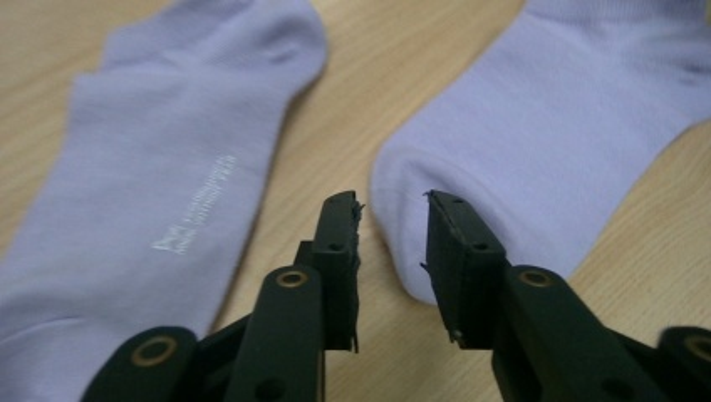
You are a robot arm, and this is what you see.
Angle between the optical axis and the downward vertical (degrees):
20
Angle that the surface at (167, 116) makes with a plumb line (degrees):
79
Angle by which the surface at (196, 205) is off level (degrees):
9
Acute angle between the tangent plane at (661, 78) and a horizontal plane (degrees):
3
